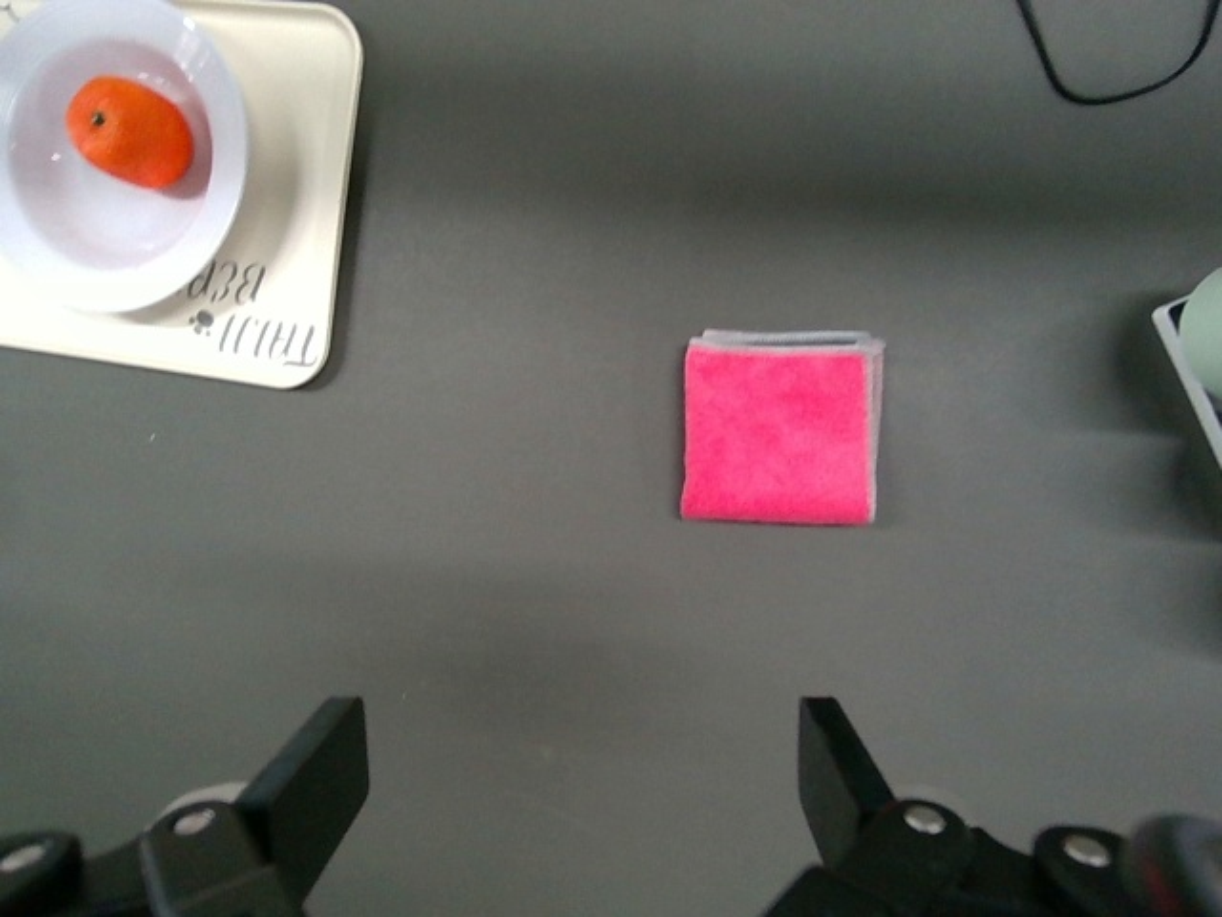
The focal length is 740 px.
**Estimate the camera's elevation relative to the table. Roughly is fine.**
49cm.

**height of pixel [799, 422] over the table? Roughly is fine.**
2cm.

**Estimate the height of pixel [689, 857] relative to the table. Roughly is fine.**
0cm.

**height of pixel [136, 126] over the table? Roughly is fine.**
5cm.

